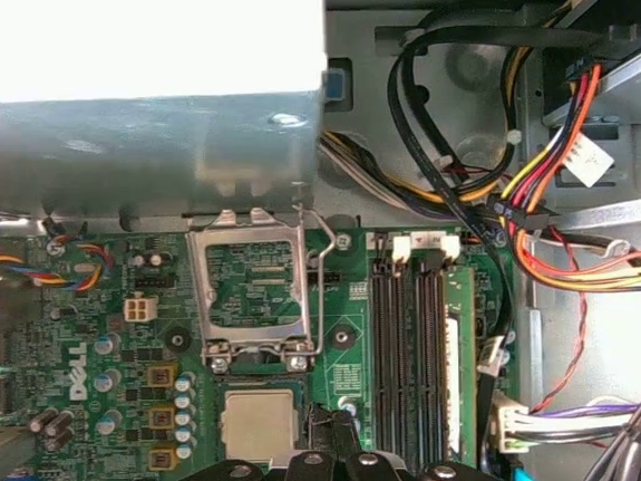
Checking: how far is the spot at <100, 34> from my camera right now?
~6.3 cm
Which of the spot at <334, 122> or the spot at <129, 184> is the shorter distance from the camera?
The spot at <129, 184>
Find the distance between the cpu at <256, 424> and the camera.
~19.4 cm
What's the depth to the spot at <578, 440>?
~16.0 cm
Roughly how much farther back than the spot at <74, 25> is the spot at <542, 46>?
~9.1 cm
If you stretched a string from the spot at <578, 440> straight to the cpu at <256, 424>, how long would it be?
~12.7 cm
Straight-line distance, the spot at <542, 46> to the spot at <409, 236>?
~8.8 cm
